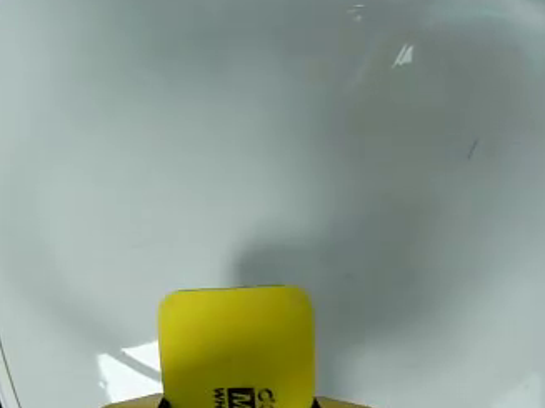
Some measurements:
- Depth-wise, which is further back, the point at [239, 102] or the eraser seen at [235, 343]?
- the point at [239, 102]
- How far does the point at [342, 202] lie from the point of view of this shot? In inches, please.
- 7.5 in
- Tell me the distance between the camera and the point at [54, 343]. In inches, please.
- 6.5 in
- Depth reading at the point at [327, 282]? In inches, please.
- 7.1 in
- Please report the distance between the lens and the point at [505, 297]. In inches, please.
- 7.3 in
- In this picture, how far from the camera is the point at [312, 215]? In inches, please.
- 7.4 in
